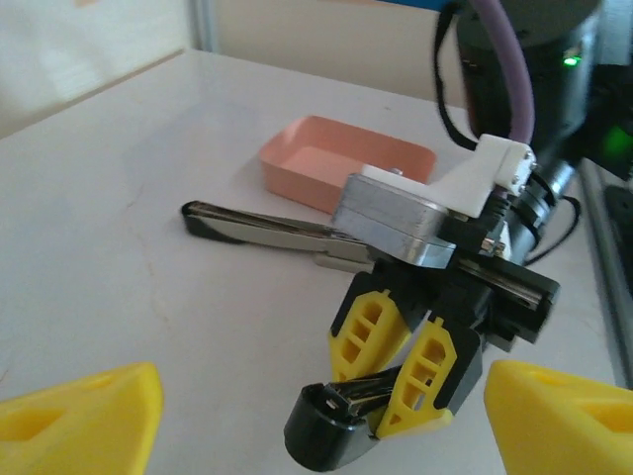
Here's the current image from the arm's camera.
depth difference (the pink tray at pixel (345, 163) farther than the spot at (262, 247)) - 11.7 centimeters
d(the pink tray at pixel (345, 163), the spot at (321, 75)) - 35.9 centimeters
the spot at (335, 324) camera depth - 20.6 centimeters
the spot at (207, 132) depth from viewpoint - 53.5 centimeters
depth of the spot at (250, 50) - 79.8 centimeters
